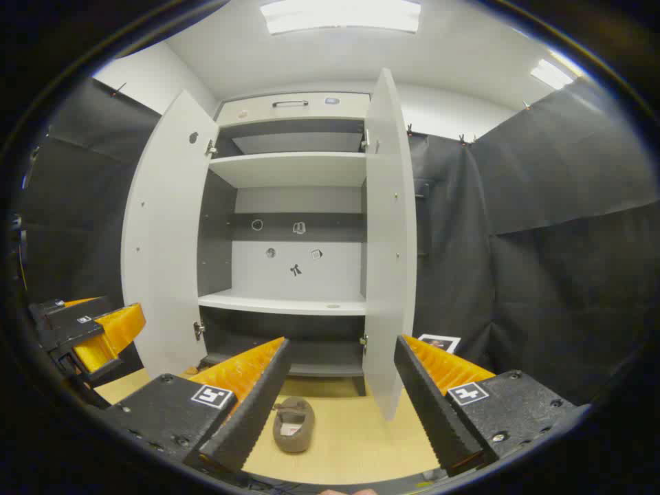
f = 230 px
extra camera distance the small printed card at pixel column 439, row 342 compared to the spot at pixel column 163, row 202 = 305 mm
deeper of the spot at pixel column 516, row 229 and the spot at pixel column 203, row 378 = the spot at pixel column 516, row 229
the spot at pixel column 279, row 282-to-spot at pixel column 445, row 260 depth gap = 263 mm
